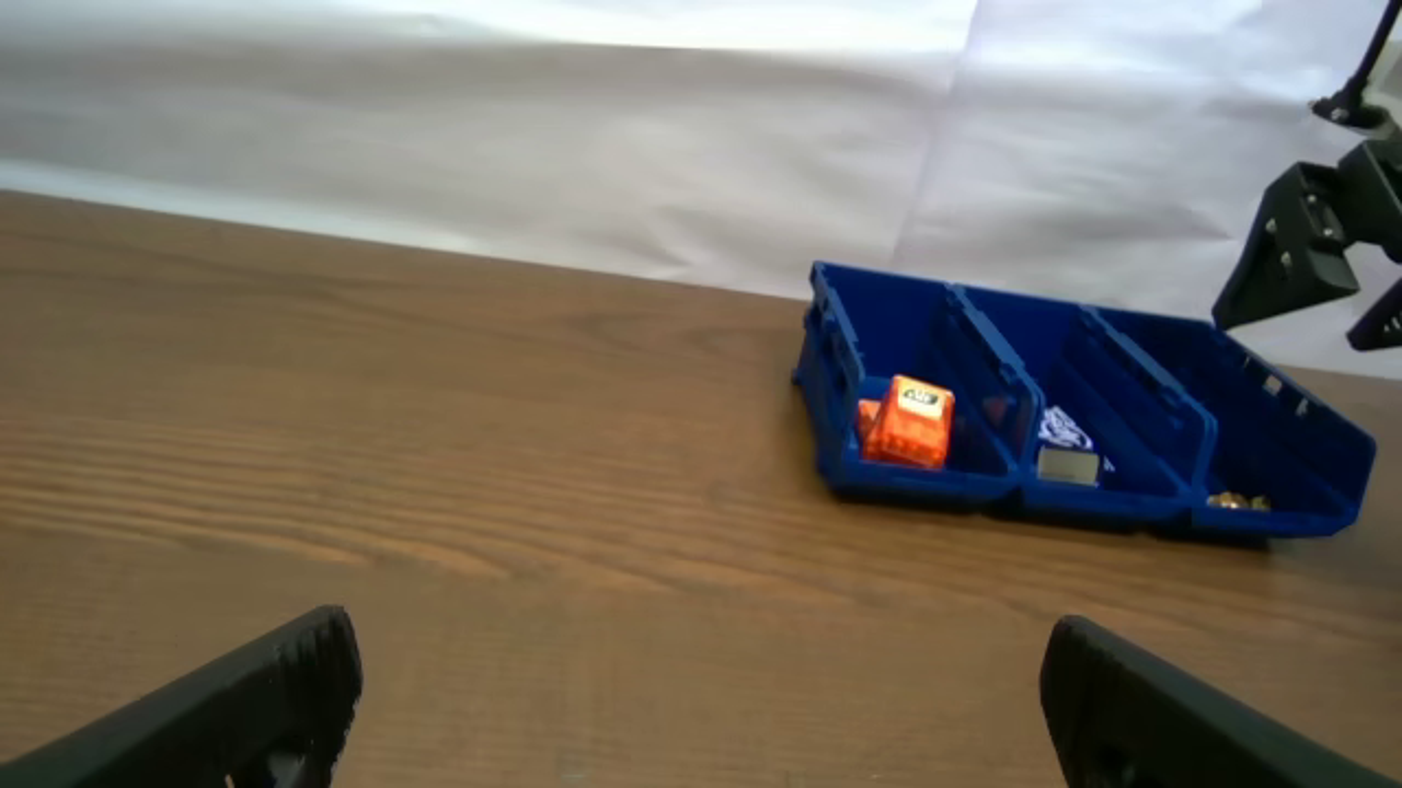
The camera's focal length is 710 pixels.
Q: Would a ruler show the orange candy at x=908, y=438 as wider than 1.8 cm? Yes or no?
A: yes
Q: Distance from the blue tray at x=1205, y=425 to the orange candy at x=908, y=438? Tell me briefly.
A: The orange candy at x=908, y=438 and the blue tray at x=1205, y=425 are 15.9 cm apart.
